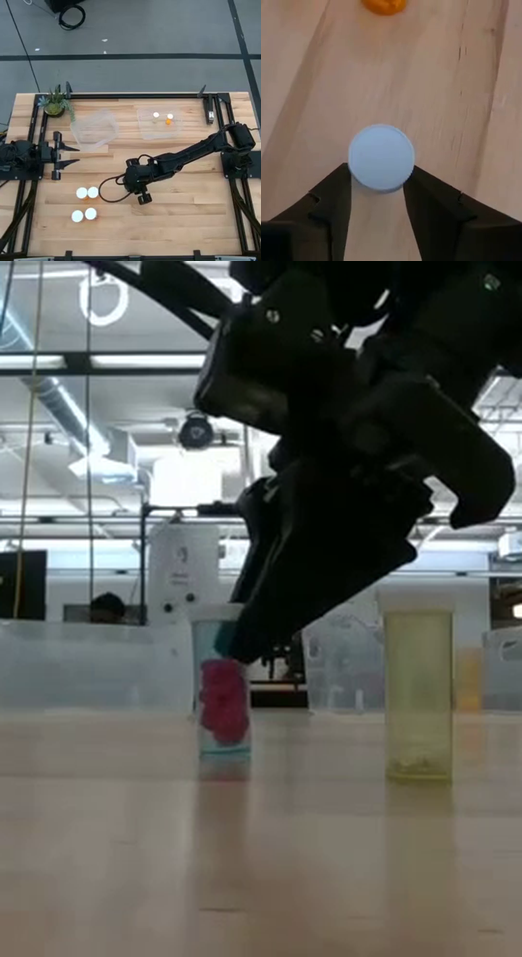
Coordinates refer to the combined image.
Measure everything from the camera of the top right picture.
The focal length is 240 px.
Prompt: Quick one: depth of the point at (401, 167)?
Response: That's 89 mm.

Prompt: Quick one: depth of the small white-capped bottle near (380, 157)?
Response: That's 89 mm.

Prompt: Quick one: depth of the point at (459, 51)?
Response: That's 187 mm.

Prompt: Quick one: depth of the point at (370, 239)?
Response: That's 141 mm.

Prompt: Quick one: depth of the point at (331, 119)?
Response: That's 153 mm.

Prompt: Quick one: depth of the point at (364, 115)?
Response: That's 159 mm.

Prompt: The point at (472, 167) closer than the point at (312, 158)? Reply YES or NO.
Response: NO.

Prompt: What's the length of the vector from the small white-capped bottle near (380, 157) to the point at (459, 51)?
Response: That's roughly 132 mm.

